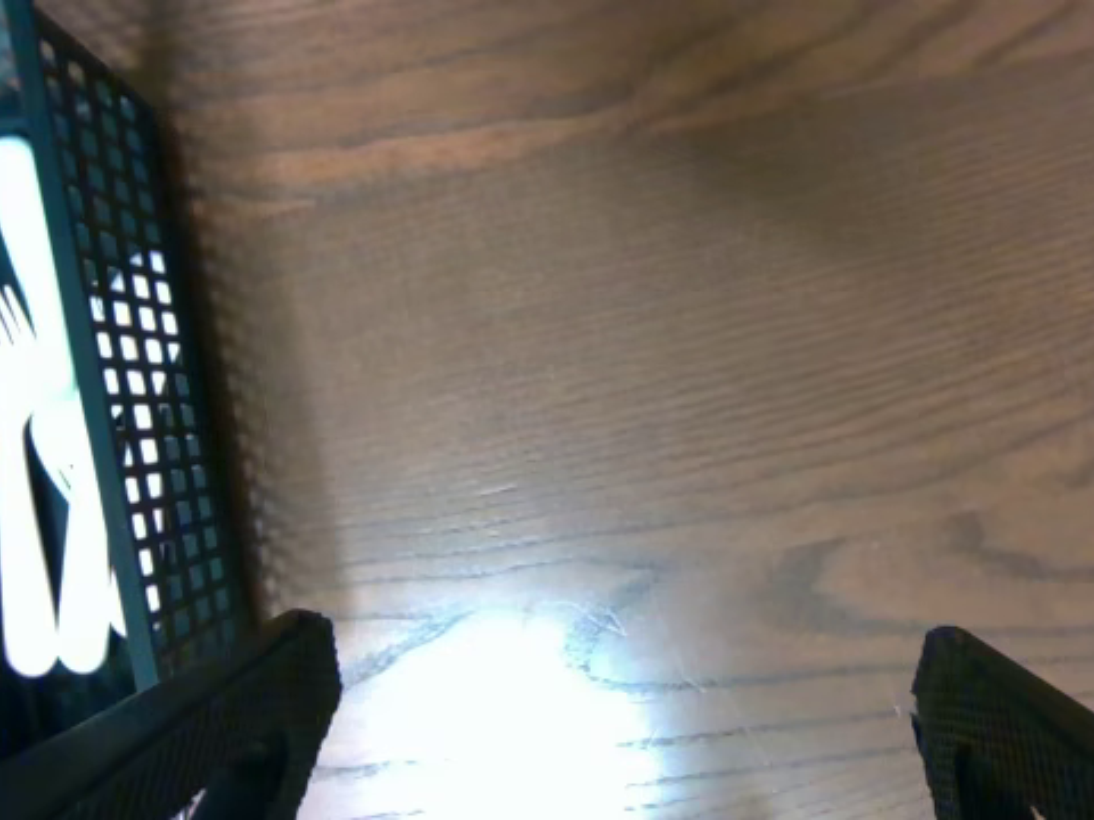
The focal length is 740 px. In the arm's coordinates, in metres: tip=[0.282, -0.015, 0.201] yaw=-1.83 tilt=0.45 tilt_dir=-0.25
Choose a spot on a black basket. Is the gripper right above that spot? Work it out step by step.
Black basket: at (121, 288)
Where the gripper would land: (625, 503)
Gap right in the image ≈ -0.177 m
Gap up in the image ≈ 0.079 m
Image right, in the arm's axes = (cos(yaw), sin(yaw)) = (cos(-1.83), sin(-1.83)) = (-0.256, -0.967)
Image up, in the arm's axes = (-sin(yaw), cos(yaw)) = (0.967, -0.256)
Move = gap right × image right + gap up × image up = -0.177 × (-0.256, -0.967) + 0.079 × (0.967, -0.256) = (0.122, 0.151) m
Target = tip + move = (0.282, -0.015) + (0.122, 0.151) = (0.404, 0.136) m
Length of the move = √(0.122² + 0.151²) = 0.194 m
Lined up (within 0.02 m)? 0.194 ≥ 0.02, so no
